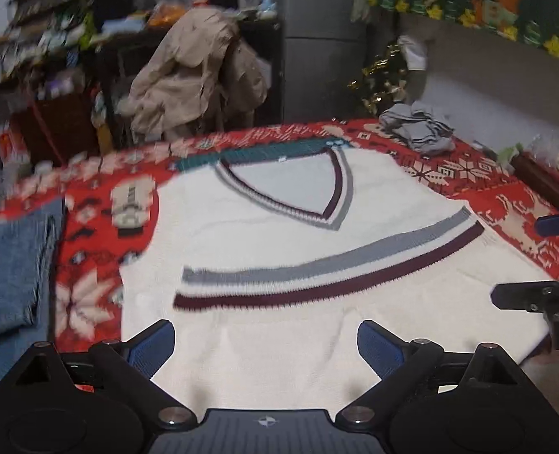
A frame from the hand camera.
How far from the camera would you say the spot at pixel (270, 234) is?
(A) 60.7 centimeters (B) 32.3 centimeters
B
Please compute the straight-line distance between the spot at pixel (170, 227) and the spot at pixel (155, 19).
(A) 298.3 centimeters (B) 37.5 centimeters (C) 74.8 centimeters (D) 149.4 centimeters
D
So how far away from us is the spot at pixel (11, 157) in this picture?
(A) 821.2 centimeters (B) 451.1 centimeters (C) 247.7 centimeters (D) 136.1 centimeters
D
Compute the depth of the spot at pixel (418, 280) in camera coordinates.
(A) 16.7 centimeters (B) 6.5 centimeters (C) 26.8 centimeters (D) 10.4 centimeters
C
What's the depth of the spot at pixel (155, 19) in this frame?
(A) 248.7 centimeters (B) 123.8 centimeters (C) 61.6 centimeters (D) 499.6 centimeters
B
How far back from the lens is the spot at pixel (50, 134)?
(A) 89.0 centimeters (B) 138.4 centimeters
B
